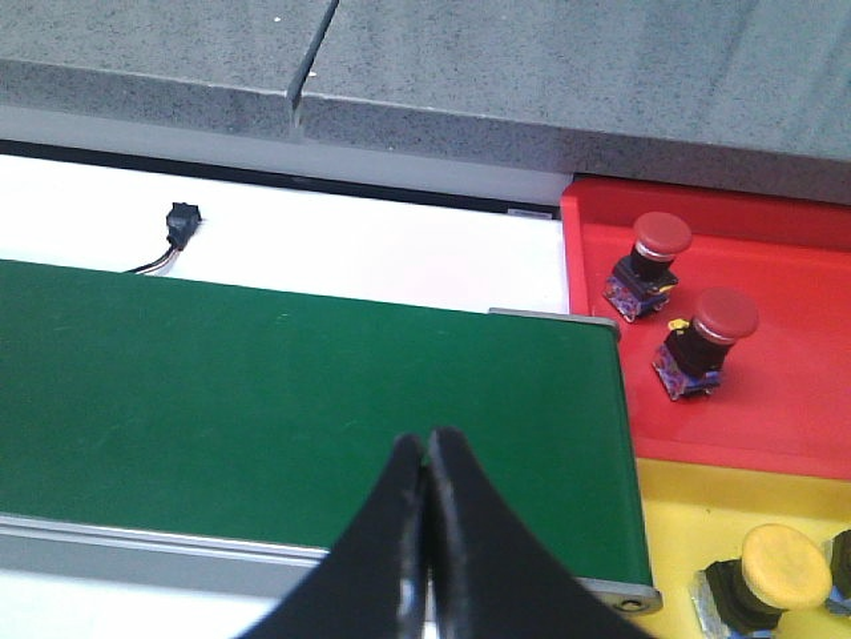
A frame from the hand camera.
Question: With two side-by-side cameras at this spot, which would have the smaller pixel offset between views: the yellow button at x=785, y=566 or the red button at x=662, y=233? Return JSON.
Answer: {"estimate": "the red button"}

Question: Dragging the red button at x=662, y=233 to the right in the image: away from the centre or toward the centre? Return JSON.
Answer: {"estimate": "away from the centre"}

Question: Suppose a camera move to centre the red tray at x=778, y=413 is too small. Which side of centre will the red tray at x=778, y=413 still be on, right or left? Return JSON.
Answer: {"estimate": "right"}

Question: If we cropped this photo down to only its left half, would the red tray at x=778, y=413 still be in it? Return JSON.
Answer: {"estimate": "no"}

